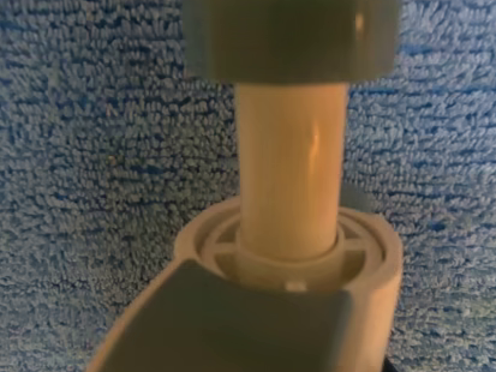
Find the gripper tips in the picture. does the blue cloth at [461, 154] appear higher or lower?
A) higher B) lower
A) higher

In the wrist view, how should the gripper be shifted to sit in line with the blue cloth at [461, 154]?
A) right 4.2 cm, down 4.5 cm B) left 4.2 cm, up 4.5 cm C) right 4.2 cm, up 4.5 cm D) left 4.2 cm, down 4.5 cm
C) right 4.2 cm, up 4.5 cm

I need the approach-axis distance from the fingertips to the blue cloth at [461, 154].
1.4 cm.

